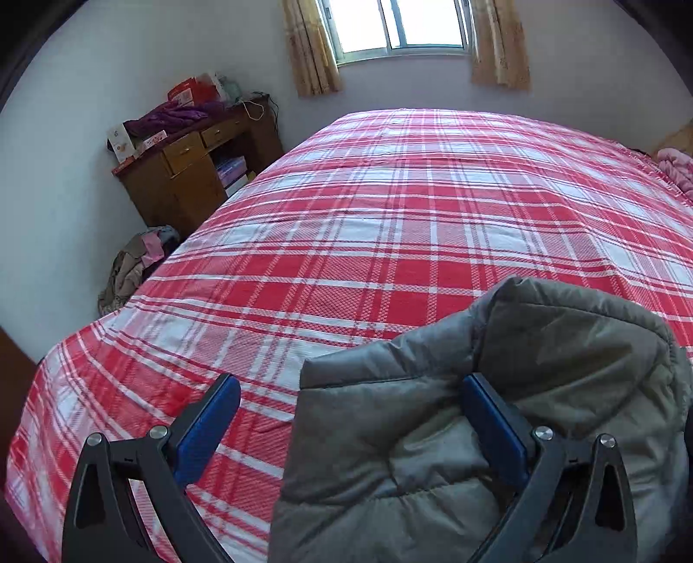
<question>Which sits in front relative to the camera, the spot at pixel (413,209) or the spot at pixel (416,266)?</question>
<answer>spot at pixel (416,266)</answer>
<question>Which sits in front relative to the camera, the spot at pixel (509,479) or the spot at pixel (405,144)?</question>
<answer>spot at pixel (509,479)</answer>
<question>Which sits in front relative to the camera, the spot at pixel (154,301) or the spot at pixel (447,369)?</question>
<answer>spot at pixel (447,369)</answer>
<question>Could you estimate how far the spot at pixel (453,99) is from the camera in centimeters? Just the number.</question>
<answer>129.5</answer>
